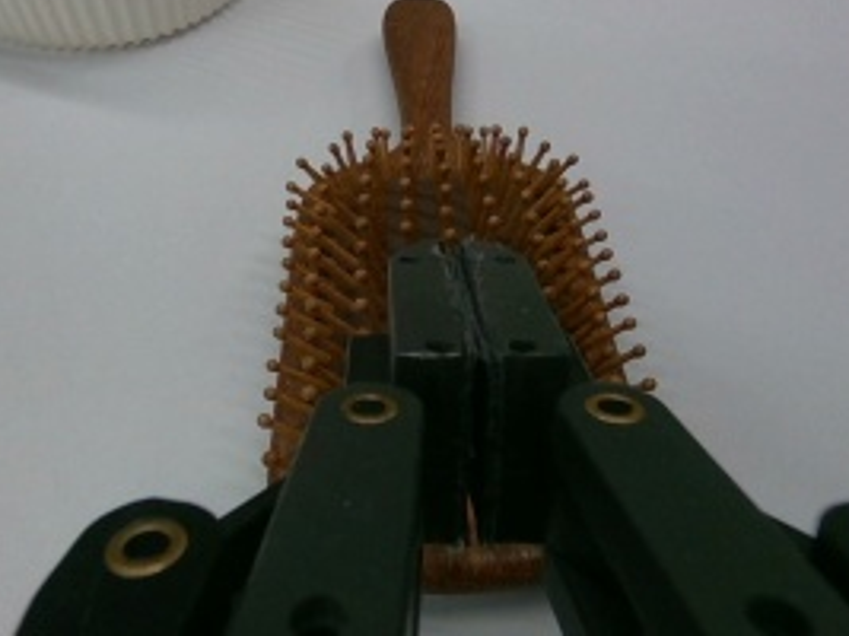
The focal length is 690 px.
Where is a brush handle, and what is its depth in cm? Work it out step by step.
Location: (421, 17)
Opposite edges: (389, 63), (453, 63)
Size in the image = 453 - 389 = 64 px
Real size ≈ 2.4 cm
Depth = focal length * real size / size in the image = 690 * 2.4 / 64 = 25.9 cm
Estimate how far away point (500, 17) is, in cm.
31.2
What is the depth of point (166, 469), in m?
0.16
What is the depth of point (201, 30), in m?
0.31
